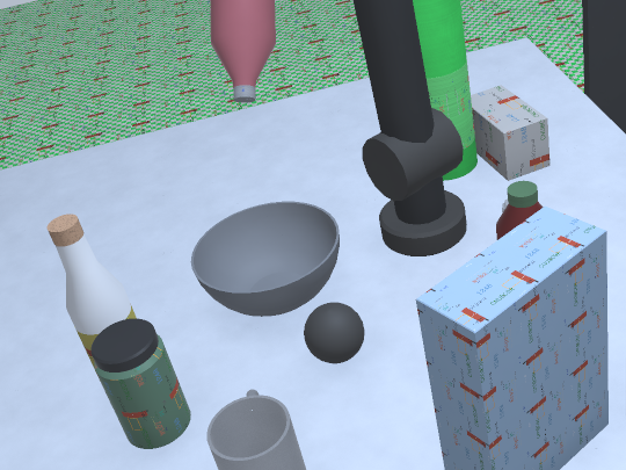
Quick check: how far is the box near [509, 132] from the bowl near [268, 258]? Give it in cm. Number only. 34.9
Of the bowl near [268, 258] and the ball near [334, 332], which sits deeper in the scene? bowl
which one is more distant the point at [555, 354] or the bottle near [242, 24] bottle near [242, 24]
